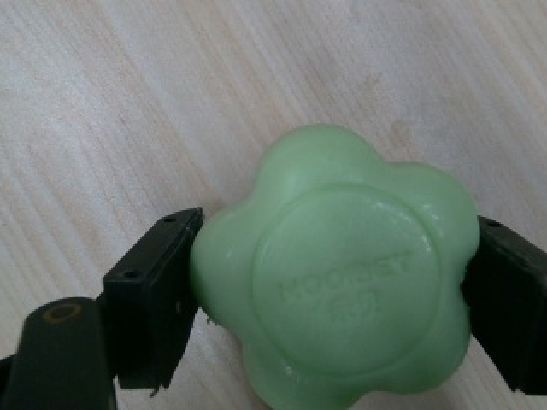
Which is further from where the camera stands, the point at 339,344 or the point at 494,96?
the point at 494,96

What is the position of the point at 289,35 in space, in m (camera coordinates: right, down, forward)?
(0.005, -0.049, 0.107)

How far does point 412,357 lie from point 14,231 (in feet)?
0.36

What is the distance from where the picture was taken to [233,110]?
0.11 meters

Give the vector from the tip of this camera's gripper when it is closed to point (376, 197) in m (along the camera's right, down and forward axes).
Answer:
(0.004, -0.008, -0.050)

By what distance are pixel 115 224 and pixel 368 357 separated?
3.08 inches

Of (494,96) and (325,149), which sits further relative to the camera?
(494,96)

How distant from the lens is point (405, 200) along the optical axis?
0.06 metres

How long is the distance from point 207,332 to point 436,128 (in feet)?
0.30

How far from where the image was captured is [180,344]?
80mm

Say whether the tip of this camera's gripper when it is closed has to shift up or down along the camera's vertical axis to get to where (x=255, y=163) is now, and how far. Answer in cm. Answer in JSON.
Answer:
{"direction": "up", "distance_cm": 1.9}

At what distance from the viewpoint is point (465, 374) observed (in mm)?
112

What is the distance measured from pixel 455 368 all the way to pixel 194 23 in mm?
107

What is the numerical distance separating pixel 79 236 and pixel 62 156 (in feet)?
0.08

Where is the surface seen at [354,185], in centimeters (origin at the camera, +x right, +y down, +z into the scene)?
(1.4, -0.3, 6.2)

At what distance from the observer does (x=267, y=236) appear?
6.3 centimetres

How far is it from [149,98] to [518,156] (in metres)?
0.11

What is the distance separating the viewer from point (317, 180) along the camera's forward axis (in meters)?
0.06

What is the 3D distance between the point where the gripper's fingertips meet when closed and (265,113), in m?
0.04

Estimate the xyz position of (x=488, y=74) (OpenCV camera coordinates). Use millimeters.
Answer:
(64, -39, 108)

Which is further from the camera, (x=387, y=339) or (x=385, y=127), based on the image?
(x=385, y=127)

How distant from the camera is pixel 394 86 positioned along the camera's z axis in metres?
0.11

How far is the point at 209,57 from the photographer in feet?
0.35

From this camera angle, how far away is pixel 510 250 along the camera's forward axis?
72 millimetres

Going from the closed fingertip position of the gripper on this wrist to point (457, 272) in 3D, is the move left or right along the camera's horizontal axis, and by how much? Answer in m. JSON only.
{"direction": "right", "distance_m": 0.021}
